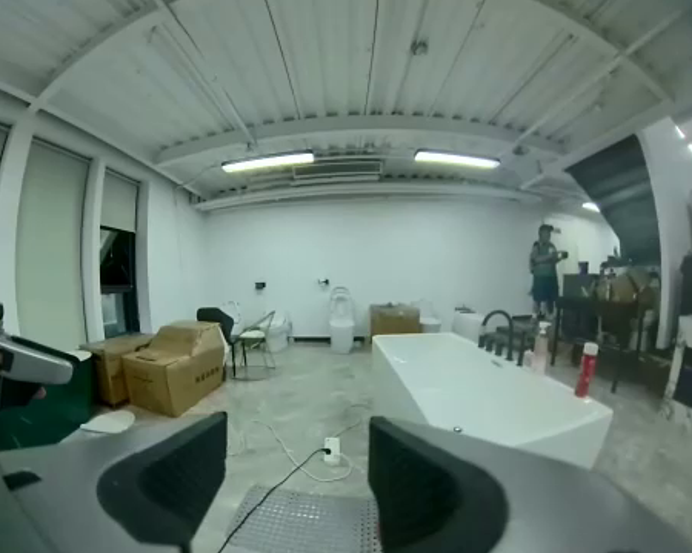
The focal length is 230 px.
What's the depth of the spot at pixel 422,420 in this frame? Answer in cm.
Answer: The depth is 72 cm.
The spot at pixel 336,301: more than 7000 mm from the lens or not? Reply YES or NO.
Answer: NO
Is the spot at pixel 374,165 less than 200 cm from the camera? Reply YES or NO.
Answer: NO
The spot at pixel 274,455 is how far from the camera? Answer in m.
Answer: It's roughly 1.08 m from the lens.
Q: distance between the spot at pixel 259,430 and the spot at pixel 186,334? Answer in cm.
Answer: It comes to 109 cm.
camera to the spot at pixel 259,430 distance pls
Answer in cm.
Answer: I'd say 130 cm.
